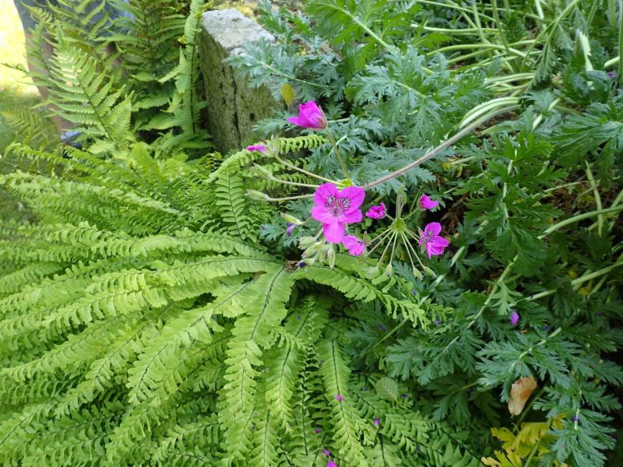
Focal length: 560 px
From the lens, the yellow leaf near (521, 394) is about 45.5 centimeters away.
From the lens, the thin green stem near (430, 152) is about 40.4 centimeters away.
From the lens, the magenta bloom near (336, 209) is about 39.0 centimeters away.
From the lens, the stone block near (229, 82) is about 79.1 centimeters away.
